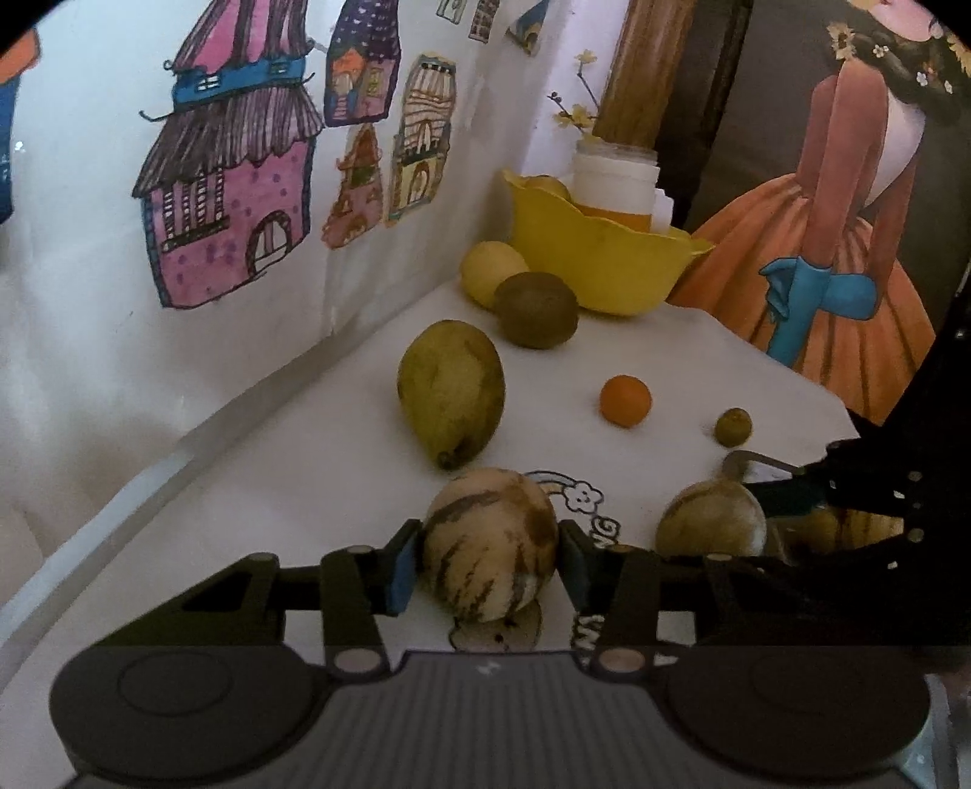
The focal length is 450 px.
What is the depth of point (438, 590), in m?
0.133
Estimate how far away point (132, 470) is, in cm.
10.3
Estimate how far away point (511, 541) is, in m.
0.129
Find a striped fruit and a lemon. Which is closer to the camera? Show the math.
Striped fruit: at (490, 524), depth ≈ 13.0 cm
Lemon: at (490, 264), depth ≈ 33.3 cm
Compare the depths: 13.0 < 33.3
Closer: striped fruit
